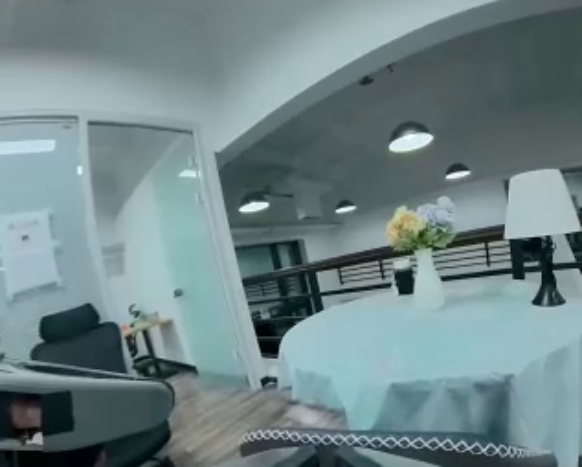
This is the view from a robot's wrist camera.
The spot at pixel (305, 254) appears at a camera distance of 653 centimeters.
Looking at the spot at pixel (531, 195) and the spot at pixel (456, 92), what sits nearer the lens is the spot at pixel (531, 195).
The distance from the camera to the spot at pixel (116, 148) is 222 centimeters.
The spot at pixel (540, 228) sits 56 centimeters from the camera.
